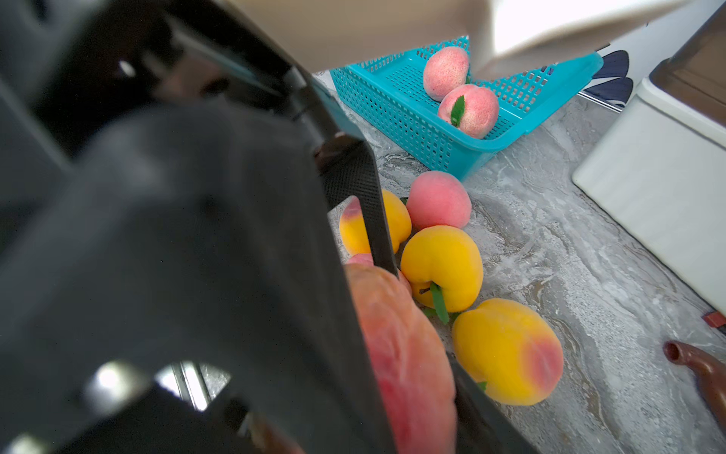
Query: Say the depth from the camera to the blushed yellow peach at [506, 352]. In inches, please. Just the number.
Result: 7.6
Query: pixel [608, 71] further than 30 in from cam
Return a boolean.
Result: false
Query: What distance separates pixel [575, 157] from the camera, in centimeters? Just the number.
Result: 38.5
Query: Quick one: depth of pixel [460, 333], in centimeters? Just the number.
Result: 22.5
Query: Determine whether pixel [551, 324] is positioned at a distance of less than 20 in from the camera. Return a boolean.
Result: true
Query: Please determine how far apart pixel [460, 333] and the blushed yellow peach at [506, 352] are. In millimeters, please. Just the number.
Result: 38
